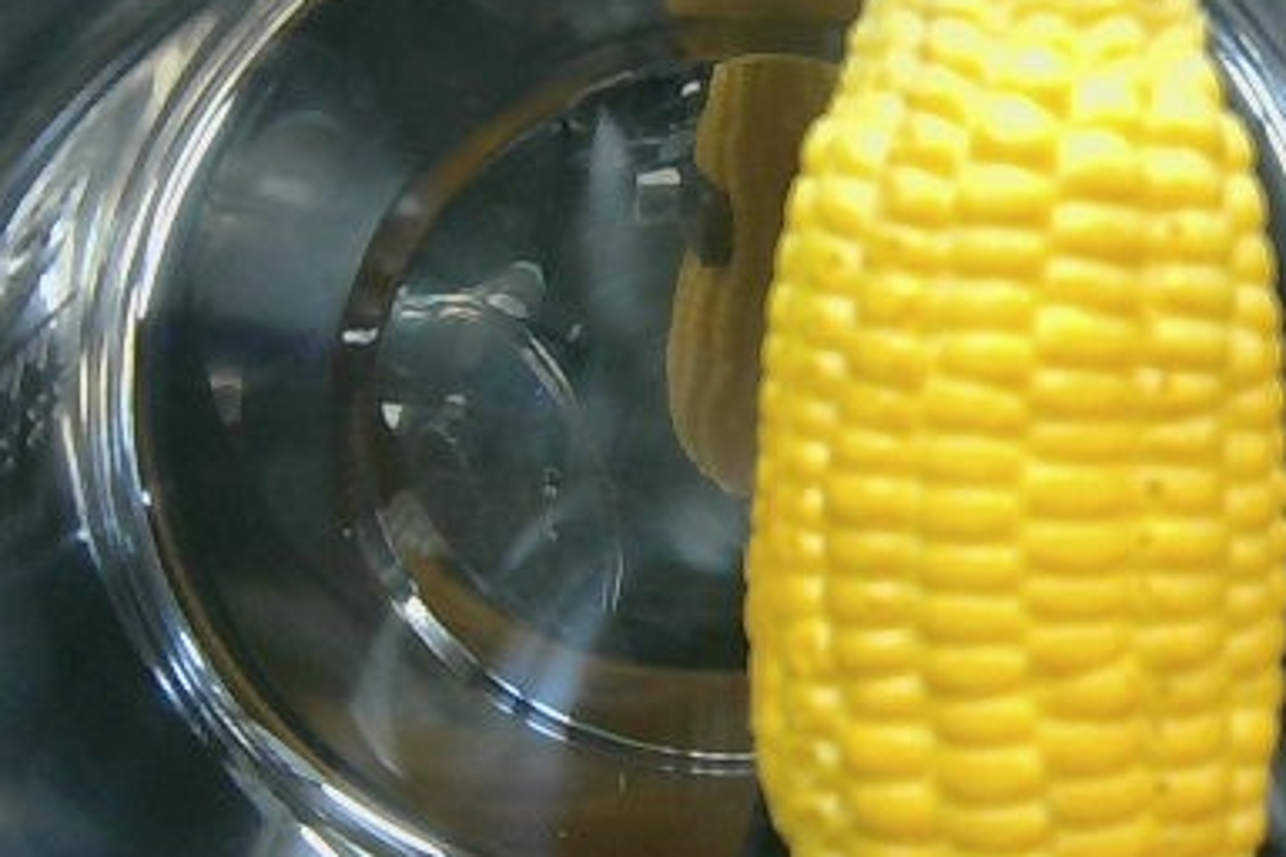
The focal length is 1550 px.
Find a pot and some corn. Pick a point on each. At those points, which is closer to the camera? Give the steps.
Pot: pixel (266, 557), depth ≈ 25.0 cm
Corn: pixel (1016, 567), depth ≈ 11.1 cm
Compare the depths: 11.1 < 25.0
Closer: corn
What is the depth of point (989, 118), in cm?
11.0
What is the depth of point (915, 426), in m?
0.11
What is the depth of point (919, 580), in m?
0.11
